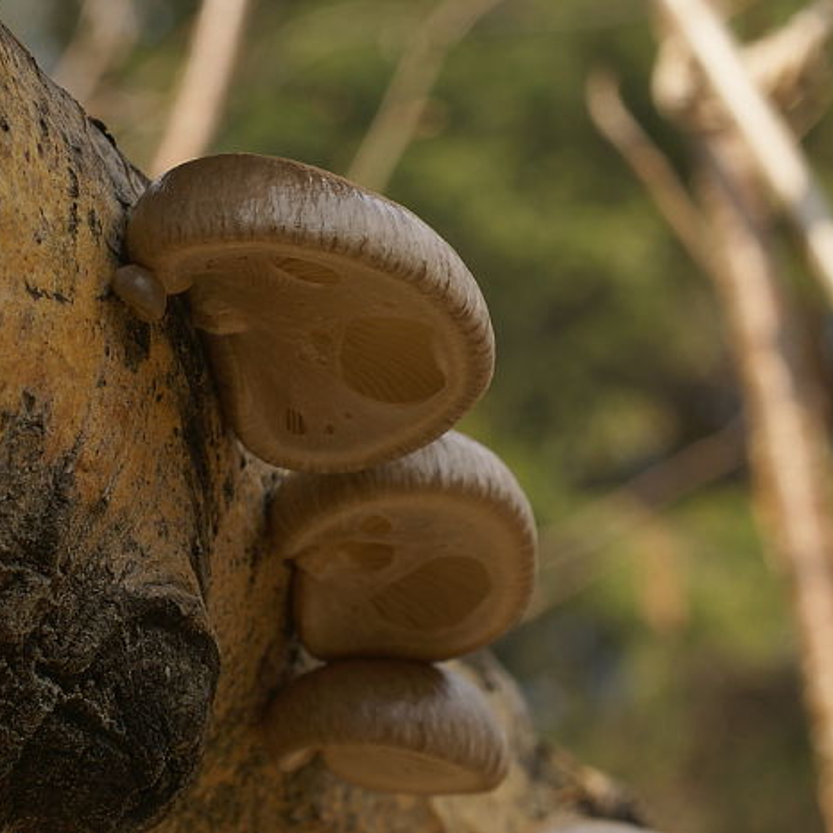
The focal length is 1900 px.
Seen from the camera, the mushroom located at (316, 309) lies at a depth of 27 centimeters.
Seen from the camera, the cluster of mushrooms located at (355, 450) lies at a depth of 28 centimeters.
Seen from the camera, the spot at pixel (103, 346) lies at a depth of 25 centimeters.
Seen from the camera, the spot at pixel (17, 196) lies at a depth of 24 centimeters.
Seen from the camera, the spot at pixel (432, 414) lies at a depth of 27 centimeters.
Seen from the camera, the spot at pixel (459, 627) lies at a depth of 31 centimeters.
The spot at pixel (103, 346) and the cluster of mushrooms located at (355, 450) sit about 5 centimeters from each other.
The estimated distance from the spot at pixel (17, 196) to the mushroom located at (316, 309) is 5 centimeters.
